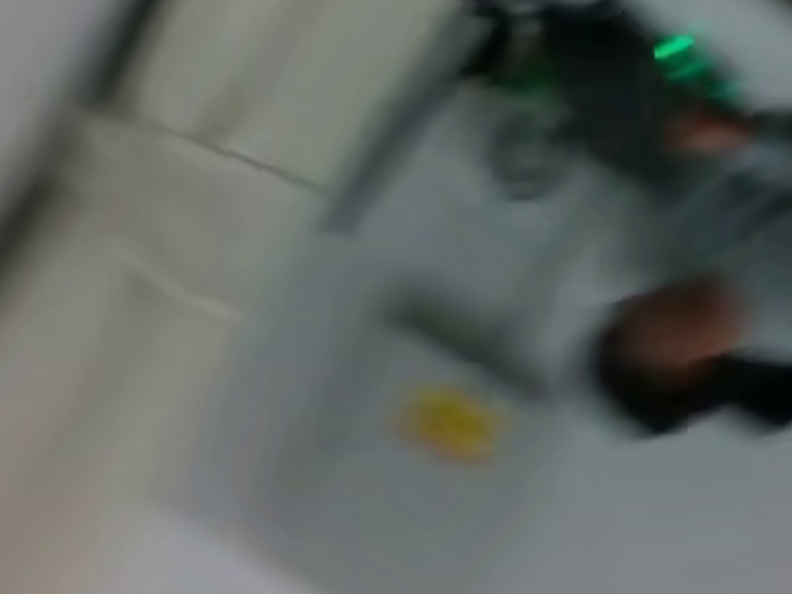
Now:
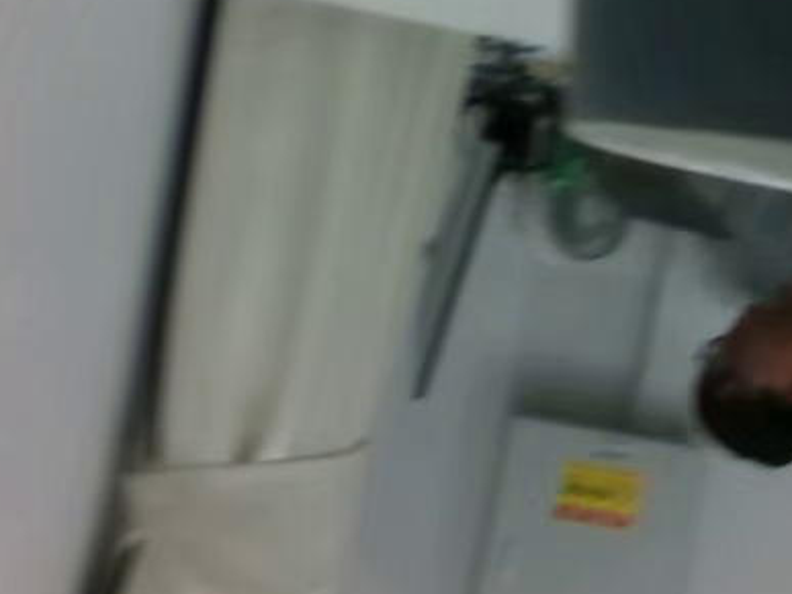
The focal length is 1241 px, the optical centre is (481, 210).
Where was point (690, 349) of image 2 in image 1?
[574, 313]
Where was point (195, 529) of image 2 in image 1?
[136, 190]
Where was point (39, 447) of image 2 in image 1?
[38, 15]
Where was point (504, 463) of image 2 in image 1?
[358, 363]
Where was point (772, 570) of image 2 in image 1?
[572, 547]
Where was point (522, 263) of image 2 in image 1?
[446, 180]
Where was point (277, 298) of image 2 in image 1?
out of view
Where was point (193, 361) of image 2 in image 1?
[193, 26]
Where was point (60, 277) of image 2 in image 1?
out of view
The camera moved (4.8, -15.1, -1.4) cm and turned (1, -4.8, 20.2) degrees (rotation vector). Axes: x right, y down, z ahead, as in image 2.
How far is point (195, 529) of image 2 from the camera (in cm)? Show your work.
Match in image 1: (136, 190)
Lens distortion: small
Without the rotation = (136, 190) rotated by (-1, 4.8, -20.2) degrees = (261, 312)
Disparity in y = 312 - 529 = -217 px
Pixels from centre = 312 - 210 = 102 px
Depth = (focal length × move down - pixels from centre × move ahead) / disparity = (1241 × (-15.1) - 102 × (-1.4)) / (-217) = (-18739.1 - (-142.8)) / (-217) = -18596.3 / (-217) = 85.7 cm
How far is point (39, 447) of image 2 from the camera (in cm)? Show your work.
Match in image 1: (38, 15)
Lens distortion: small
Without the rotation = (38, 15) rotated by (-1, 4.8, -20.2) degrees = (116, 184)
Disparity in y = 184 - 447 = -263 px
Pixels from centre = 184 - 210 = -26 px
Depth = (focal length × move down - pixels from centre × move ahead) / disparity = (1241 × (-15.1) - (-26) × (-1.4)) / (-263) = (-18739.1 - 36.4) / (-263) = -18775.5 / (-263) = 71.4 cm
